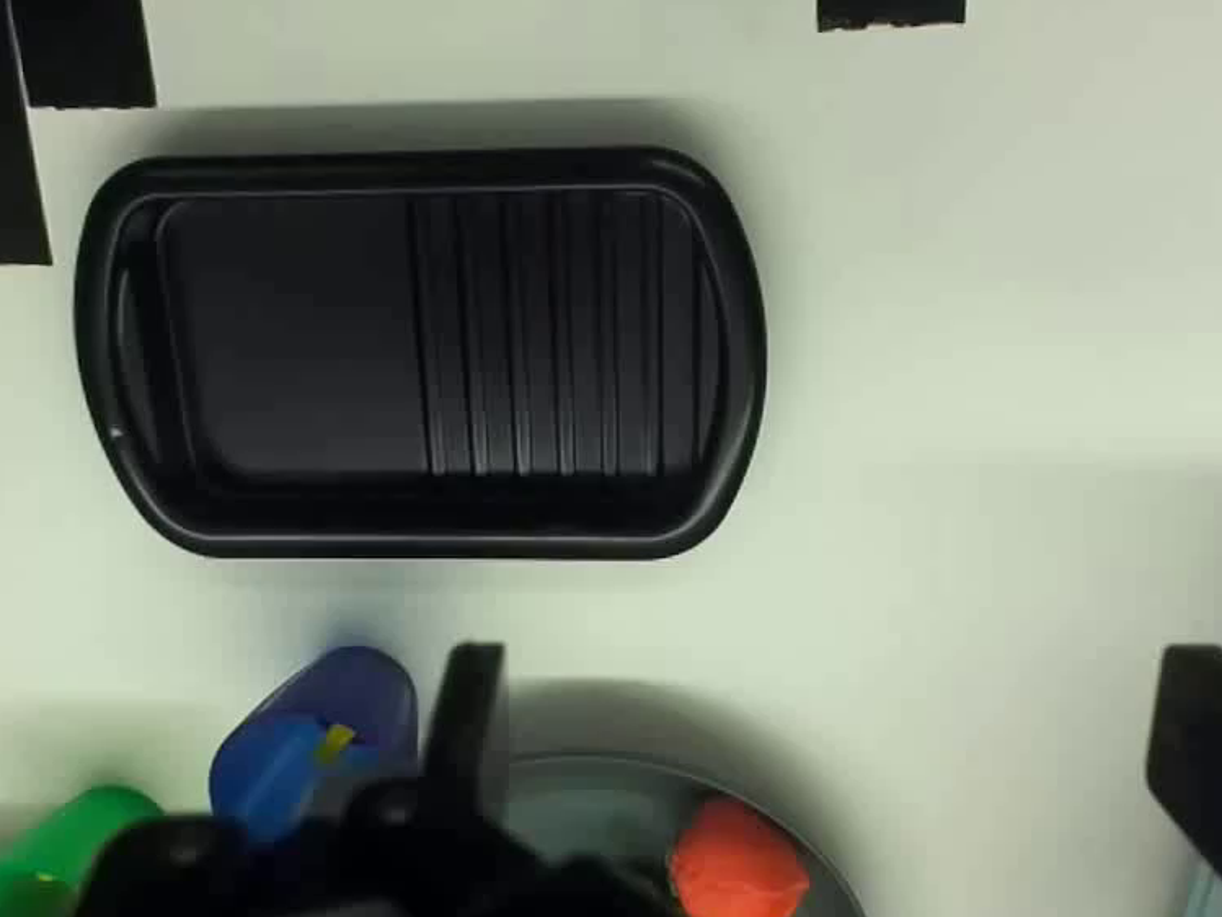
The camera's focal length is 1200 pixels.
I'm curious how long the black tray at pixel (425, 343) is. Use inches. 10.2
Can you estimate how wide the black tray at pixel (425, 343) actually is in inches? 5.9
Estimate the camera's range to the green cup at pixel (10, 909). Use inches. 19.8
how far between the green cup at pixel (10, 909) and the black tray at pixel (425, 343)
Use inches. 11.6
